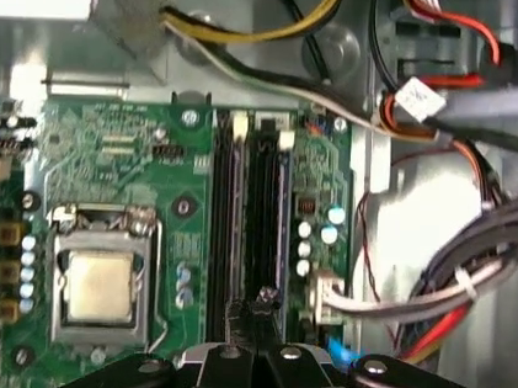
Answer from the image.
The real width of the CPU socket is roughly 1.8 in.
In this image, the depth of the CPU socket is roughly 9.0 in.
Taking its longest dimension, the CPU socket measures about 2.6 in.
